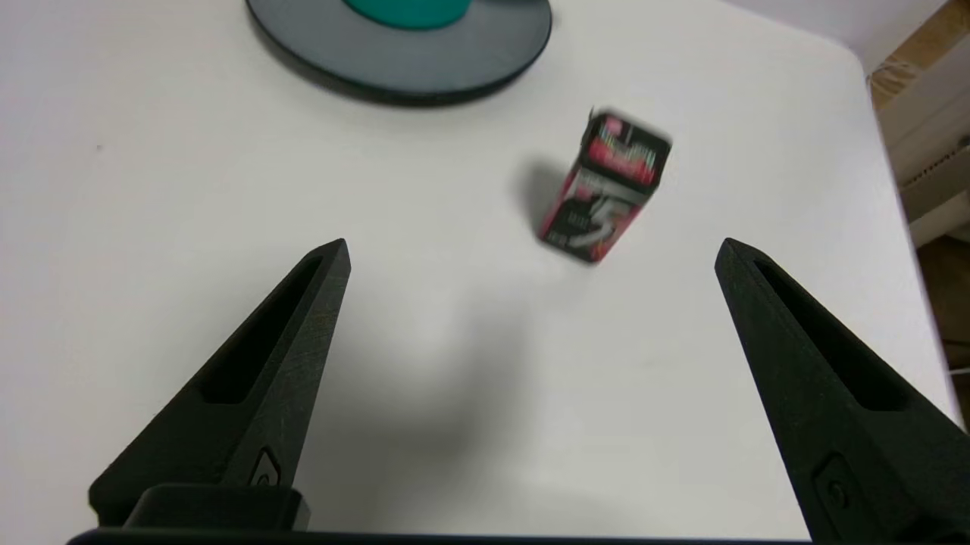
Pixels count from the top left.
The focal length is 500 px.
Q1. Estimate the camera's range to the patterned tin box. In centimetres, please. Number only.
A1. 23.9

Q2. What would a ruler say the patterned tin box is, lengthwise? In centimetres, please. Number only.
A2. 8.2

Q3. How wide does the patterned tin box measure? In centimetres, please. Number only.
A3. 4.1

